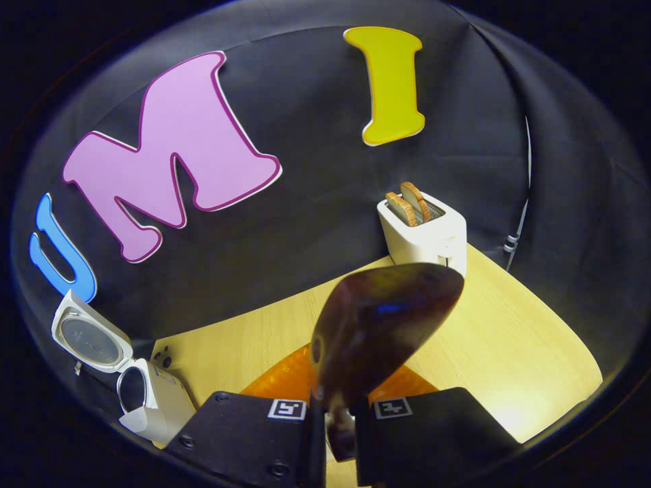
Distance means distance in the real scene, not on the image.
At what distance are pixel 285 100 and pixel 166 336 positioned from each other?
83.9cm

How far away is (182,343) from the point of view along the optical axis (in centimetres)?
52.8

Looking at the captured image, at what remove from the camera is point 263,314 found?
55.3cm

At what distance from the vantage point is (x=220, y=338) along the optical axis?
515 millimetres

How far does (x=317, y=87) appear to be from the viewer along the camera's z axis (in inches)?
9.99

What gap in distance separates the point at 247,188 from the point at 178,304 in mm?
393

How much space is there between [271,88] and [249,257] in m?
0.37

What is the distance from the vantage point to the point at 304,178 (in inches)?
14.65

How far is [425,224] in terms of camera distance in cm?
36.6

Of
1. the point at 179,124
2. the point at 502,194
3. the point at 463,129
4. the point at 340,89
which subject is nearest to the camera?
the point at 179,124

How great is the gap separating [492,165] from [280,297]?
0.70 m

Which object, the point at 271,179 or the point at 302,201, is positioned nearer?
the point at 271,179

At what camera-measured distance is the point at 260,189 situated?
0.34 metres

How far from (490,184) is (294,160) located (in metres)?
0.50

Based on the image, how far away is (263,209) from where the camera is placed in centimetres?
38.0

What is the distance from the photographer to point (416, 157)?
1.396 ft

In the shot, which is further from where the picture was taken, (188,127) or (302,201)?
(302,201)

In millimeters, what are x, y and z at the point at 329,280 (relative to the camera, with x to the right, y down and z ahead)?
(12, 115, 590)

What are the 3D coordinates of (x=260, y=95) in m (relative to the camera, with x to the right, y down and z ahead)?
(-0.094, -0.242, 0.233)

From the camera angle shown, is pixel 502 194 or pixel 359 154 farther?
pixel 502 194

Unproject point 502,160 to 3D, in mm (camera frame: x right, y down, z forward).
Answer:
(452, -250, 384)

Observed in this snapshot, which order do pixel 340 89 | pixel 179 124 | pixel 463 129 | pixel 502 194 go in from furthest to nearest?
pixel 502 194 → pixel 463 129 → pixel 340 89 → pixel 179 124

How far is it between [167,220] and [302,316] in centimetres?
38.3
